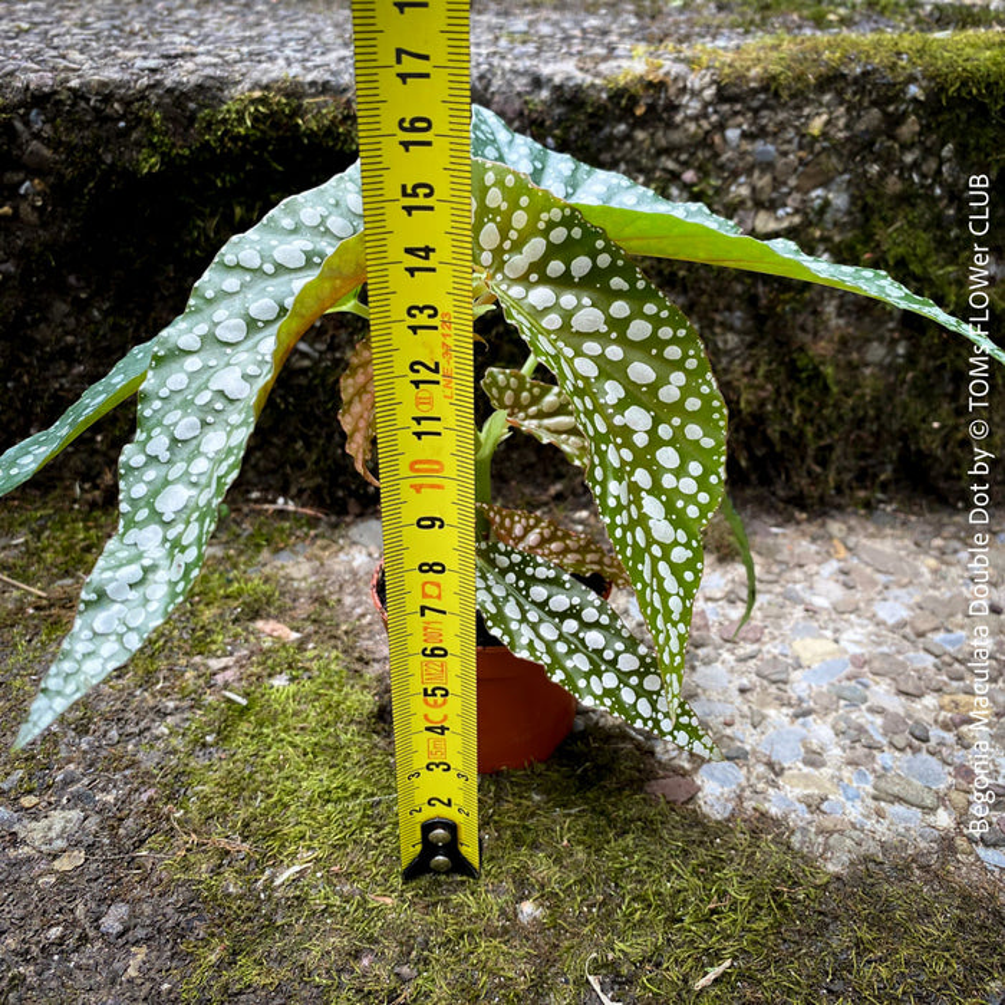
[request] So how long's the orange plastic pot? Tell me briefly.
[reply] Somewhere around 6.0 cm.
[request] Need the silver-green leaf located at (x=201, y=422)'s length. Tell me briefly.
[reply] Around 12.7 cm, longest side.
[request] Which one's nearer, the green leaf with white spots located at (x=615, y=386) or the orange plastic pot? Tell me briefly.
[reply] the green leaf with white spots
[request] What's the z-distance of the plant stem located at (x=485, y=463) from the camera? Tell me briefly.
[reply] That's 31.2 cm.
